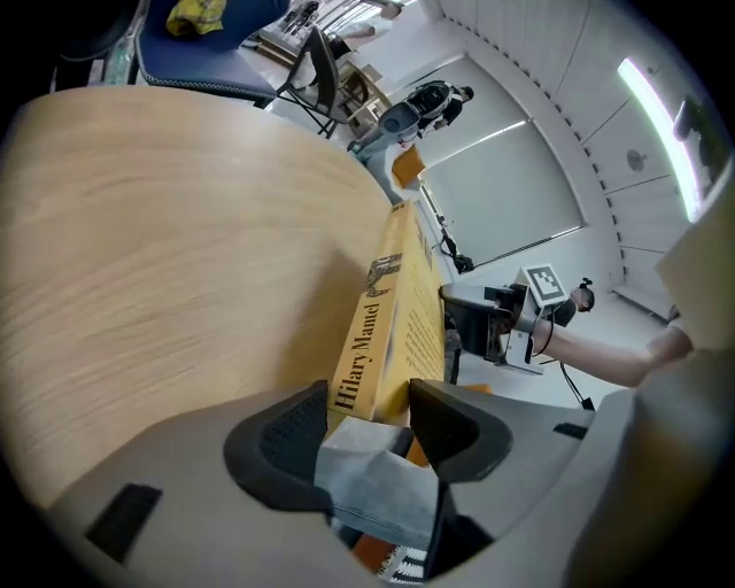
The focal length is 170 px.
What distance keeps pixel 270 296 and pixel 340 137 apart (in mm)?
2383

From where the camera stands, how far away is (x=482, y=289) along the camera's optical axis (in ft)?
0.694

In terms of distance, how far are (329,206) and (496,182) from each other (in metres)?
2.799

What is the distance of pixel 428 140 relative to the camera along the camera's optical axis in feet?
6.678

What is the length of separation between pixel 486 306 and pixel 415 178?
8.381ft

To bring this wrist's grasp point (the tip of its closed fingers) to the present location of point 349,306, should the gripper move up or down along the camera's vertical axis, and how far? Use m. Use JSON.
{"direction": "up", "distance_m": 0.044}

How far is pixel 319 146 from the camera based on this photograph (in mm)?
306

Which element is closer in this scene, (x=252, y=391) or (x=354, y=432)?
(x=252, y=391)

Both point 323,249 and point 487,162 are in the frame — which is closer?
point 323,249

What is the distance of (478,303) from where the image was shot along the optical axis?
210 millimetres

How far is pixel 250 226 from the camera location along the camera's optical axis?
153 millimetres

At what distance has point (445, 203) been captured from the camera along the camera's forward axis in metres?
2.248

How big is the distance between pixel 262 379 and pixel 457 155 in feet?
10.249

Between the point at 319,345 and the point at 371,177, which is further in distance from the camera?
the point at 371,177

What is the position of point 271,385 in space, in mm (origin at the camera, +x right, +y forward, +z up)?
(-81, 129, -73)

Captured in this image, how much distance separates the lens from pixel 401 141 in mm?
1822

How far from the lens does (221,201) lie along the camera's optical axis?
5.14 inches

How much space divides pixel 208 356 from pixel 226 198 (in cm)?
15.3

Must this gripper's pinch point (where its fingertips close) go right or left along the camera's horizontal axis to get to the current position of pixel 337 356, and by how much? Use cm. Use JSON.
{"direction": "left", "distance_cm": 4.3}

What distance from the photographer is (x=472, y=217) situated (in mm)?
2121

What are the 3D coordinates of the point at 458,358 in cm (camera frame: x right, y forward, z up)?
(124.3, 216.9, -81.5)

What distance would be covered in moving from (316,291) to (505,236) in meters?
2.774

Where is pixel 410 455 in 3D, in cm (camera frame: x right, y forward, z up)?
(20.5, 65.8, -74.3)

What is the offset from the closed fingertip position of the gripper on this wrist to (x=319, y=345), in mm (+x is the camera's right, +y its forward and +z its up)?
(-59, 72, 4)

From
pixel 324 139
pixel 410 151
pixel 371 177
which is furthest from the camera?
pixel 410 151

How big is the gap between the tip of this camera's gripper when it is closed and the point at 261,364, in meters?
0.098

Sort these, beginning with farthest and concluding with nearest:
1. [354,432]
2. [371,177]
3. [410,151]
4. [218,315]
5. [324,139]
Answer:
1. [410,151]
2. [354,432]
3. [371,177]
4. [324,139]
5. [218,315]
